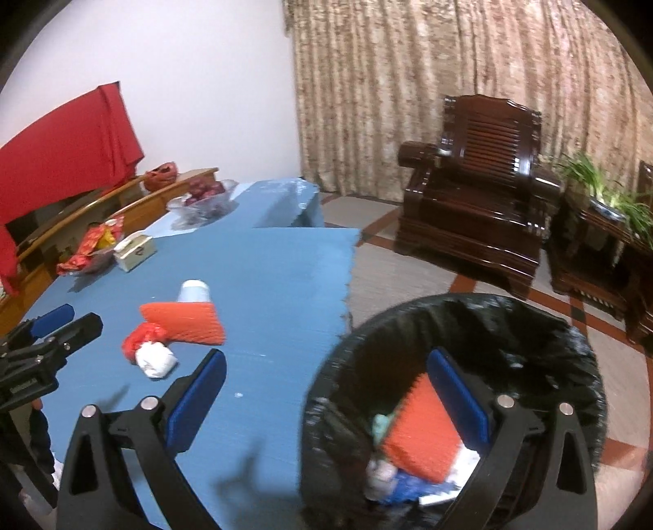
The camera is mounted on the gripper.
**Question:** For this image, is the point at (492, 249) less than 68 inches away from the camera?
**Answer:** Yes

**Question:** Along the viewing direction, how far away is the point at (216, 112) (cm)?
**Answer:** About 160.4 centimeters from the camera.

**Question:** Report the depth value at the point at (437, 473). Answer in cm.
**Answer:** It's roughly 18.2 centimeters from the lens.

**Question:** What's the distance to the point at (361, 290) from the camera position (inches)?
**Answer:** It's about 46.5 inches away.

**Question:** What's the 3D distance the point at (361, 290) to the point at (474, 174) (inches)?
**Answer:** About 43.3 inches apart.

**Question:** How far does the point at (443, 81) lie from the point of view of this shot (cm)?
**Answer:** It's about 126.6 centimeters away.

